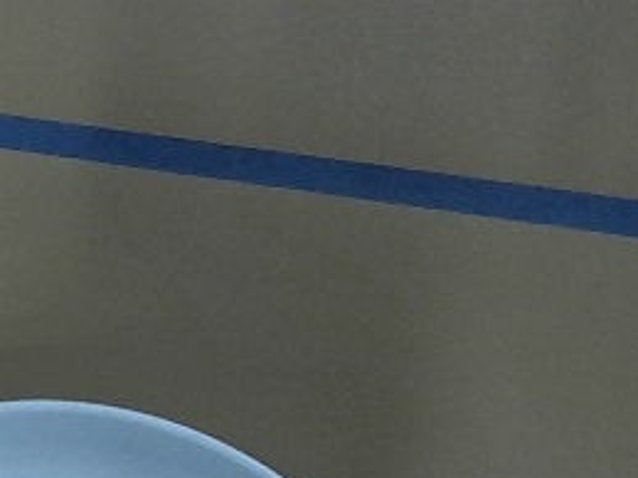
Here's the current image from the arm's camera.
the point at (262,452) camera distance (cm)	31.8
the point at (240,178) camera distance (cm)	31.9
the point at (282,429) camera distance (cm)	31.8
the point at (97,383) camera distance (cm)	32.1
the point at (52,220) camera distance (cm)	32.1
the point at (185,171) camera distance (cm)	32.0
